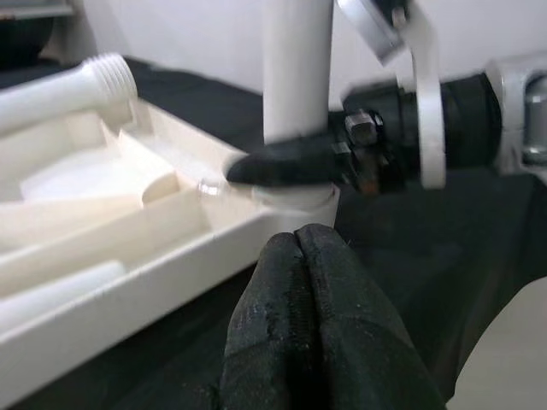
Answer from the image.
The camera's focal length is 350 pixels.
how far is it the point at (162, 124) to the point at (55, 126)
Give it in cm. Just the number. 11.0
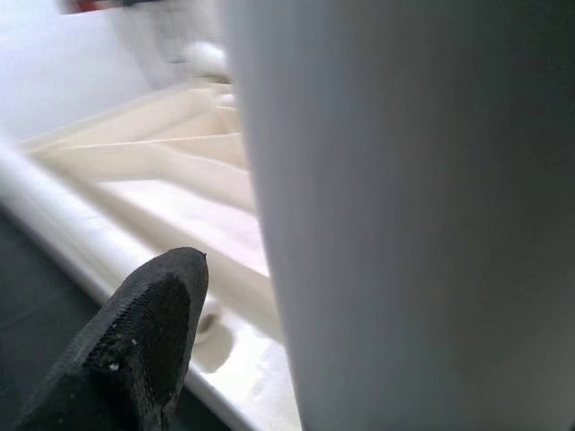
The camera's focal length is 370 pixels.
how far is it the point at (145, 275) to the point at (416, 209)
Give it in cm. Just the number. 5.8
